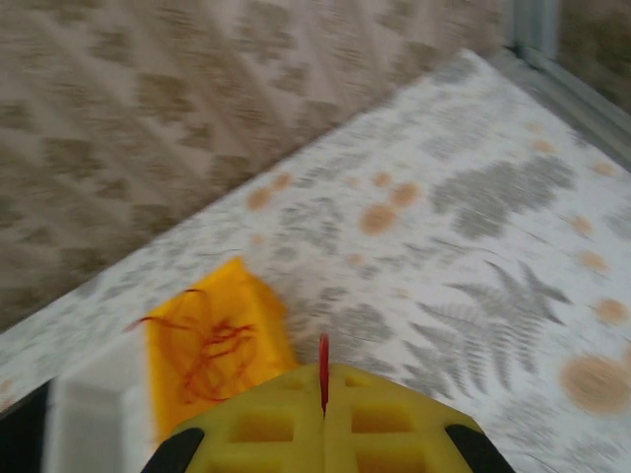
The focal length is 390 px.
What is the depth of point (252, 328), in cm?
40.7
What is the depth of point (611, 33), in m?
0.379
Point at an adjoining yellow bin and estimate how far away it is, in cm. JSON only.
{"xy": [218, 340], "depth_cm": 42.3}
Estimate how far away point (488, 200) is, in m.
0.379
